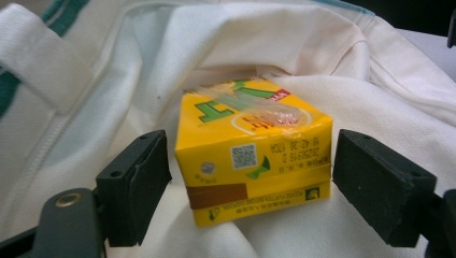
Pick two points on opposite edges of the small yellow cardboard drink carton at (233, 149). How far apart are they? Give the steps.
True size ≈ 5.5 cm
Opposite edges: (178, 162), (331, 127)
Apparent size = √((331 - 178)² + (162 - 127)²) = 157 px
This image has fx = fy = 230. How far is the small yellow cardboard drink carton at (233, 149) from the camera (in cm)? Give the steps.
Depth = focal length × true size / apparent size = 230 × 5.5 / 157 = 8.1 cm
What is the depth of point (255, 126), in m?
0.086
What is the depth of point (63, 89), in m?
0.093
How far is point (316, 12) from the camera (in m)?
0.195
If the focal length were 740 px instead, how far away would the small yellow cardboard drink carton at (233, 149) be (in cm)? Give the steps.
Depth = focal length × true size / apparent size = 740 × 5.5 / 157 = 25.9 cm
